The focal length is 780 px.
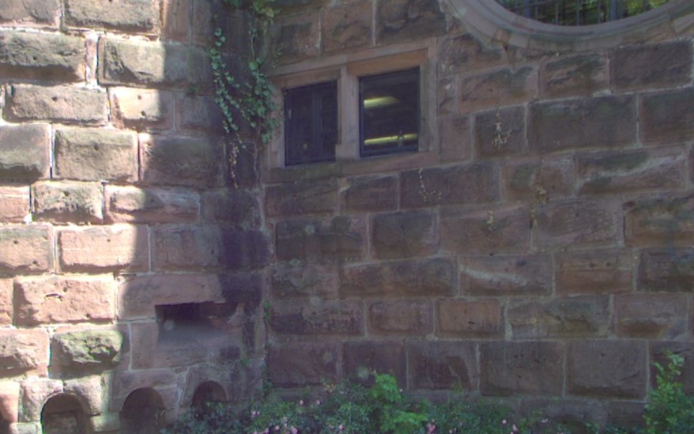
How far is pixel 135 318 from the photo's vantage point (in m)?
6.93

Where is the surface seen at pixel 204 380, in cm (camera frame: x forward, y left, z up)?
(730, 138, -151)

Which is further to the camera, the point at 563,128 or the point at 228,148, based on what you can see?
the point at 228,148

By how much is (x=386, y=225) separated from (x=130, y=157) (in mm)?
2462

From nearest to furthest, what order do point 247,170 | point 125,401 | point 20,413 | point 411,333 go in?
point 20,413 → point 125,401 → point 411,333 → point 247,170

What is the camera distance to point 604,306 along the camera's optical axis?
6756 mm

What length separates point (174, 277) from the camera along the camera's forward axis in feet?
23.7

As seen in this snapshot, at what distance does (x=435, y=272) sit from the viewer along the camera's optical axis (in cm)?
731

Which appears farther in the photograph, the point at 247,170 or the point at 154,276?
the point at 247,170

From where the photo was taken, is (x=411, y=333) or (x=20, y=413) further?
(x=411, y=333)

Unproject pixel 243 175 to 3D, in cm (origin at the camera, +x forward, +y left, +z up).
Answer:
(784, 105, 40)

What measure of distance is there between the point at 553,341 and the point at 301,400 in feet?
8.16

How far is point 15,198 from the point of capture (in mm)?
6553

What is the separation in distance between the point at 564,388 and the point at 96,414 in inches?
163

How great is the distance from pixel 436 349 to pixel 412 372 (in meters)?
0.33

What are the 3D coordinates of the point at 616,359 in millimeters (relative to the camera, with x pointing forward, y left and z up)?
(6661, -2203, -1145)

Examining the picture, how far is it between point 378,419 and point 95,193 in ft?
10.4

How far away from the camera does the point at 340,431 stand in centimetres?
608

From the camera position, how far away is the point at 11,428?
6394 mm

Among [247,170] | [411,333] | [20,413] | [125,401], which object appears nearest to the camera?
[20,413]

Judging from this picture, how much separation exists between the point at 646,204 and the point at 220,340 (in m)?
4.01

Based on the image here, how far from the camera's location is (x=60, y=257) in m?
6.65

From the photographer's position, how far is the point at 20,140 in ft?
21.7
